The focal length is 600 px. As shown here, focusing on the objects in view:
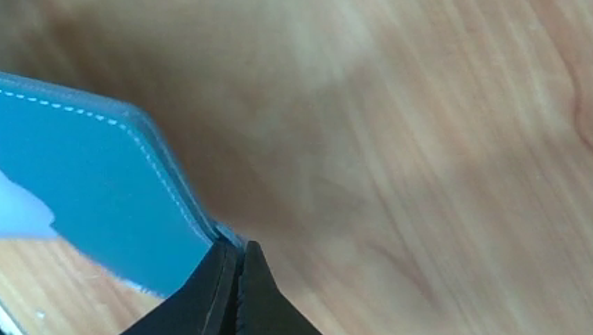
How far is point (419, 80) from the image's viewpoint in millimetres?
164

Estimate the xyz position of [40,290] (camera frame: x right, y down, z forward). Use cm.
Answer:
(-11.2, 5.4, 25.5)

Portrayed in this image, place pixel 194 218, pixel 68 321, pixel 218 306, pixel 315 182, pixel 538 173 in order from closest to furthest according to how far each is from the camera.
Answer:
pixel 218 306 → pixel 194 218 → pixel 538 173 → pixel 315 182 → pixel 68 321

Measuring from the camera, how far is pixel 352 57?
167mm

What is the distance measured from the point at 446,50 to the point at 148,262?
100 mm

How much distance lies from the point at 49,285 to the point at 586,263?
206 mm

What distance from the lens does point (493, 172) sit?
16.9 centimetres

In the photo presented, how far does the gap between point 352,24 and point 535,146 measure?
0.059 meters

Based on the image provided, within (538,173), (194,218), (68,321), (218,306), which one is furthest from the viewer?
(68,321)

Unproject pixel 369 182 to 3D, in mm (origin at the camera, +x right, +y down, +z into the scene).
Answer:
(22, 4, 182)

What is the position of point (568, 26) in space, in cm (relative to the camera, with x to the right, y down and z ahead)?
(6.5, -3.4, 14.7)

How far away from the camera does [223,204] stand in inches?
8.00

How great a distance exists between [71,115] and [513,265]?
130 millimetres

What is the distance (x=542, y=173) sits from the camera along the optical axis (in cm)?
16.4

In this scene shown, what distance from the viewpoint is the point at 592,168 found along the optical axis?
0.524 ft

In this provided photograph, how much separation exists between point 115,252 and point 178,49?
6.5 centimetres

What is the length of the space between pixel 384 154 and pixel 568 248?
0.189 ft

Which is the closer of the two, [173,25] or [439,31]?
[439,31]

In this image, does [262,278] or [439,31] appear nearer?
[262,278]

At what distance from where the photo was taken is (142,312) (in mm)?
240

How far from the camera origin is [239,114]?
186 mm

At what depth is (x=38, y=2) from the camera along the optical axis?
0.192m
